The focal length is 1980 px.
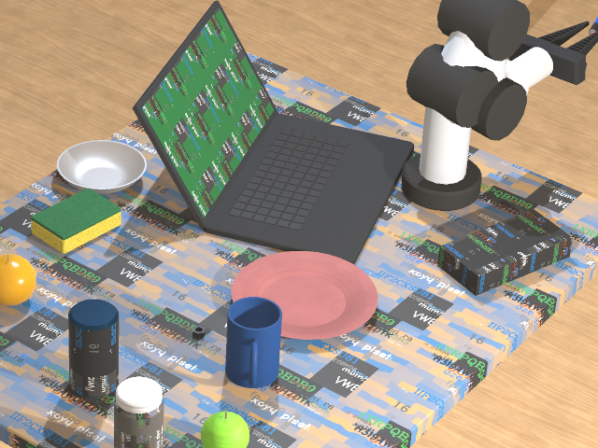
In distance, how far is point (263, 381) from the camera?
2669mm

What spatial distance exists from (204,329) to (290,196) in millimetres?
354

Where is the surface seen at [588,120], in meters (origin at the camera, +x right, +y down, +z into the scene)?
(0.679, -0.242, 4.651)

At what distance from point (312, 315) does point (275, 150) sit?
41.5 centimetres

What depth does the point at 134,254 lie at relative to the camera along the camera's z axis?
2908 millimetres

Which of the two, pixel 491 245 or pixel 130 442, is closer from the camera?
pixel 130 442

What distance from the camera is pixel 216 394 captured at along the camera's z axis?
8.716 ft

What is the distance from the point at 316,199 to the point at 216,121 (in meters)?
0.197

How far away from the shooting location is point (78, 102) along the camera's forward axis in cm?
459.7

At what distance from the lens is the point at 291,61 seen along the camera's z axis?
4805mm

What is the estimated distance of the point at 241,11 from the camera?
16.384 ft

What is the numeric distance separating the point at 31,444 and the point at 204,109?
69.0cm

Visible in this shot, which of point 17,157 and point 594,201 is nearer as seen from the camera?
point 594,201

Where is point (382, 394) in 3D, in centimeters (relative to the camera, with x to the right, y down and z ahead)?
(11.3, 23.0, 267.5)

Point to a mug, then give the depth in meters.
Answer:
(253, 342), 2.613 meters

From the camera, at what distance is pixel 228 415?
8.313 ft

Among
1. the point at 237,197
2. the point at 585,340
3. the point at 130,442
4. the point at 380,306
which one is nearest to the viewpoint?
the point at 130,442

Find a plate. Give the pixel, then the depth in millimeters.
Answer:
[310, 292], 2848 millimeters

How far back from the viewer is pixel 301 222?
2.975m
